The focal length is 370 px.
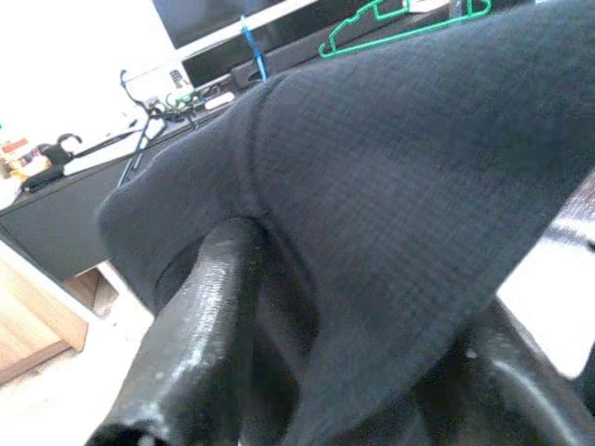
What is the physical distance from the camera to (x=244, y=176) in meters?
0.09

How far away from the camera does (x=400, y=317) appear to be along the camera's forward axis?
0.200 feet

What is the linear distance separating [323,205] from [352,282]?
17mm

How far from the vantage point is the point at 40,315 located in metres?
1.04

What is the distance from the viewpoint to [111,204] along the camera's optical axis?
0.410ft

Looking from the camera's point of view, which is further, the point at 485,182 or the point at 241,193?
the point at 241,193

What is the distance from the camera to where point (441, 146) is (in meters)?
0.06

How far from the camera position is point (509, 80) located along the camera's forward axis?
58 millimetres

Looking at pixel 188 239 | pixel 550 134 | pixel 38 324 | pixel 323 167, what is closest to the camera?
pixel 550 134

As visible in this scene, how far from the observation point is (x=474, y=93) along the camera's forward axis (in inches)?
2.38

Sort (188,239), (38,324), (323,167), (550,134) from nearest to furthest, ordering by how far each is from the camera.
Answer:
1. (550,134)
2. (323,167)
3. (188,239)
4. (38,324)

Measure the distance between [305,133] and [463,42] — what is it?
1.29 inches

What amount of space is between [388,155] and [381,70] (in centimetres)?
1.6

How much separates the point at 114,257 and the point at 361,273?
0.10m

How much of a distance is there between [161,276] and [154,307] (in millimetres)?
15

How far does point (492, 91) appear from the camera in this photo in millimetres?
59

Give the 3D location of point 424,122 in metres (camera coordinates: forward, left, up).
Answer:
(0.064, -0.022, 0.018)

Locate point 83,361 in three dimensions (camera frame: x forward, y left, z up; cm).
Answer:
(107.5, 62.3, -40.1)

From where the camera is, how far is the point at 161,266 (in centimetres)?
11.7

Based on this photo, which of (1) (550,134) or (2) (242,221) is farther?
(2) (242,221)

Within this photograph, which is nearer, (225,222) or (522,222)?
(522,222)

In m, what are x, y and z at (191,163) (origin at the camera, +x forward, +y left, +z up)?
(0.105, 0.030, 0.017)
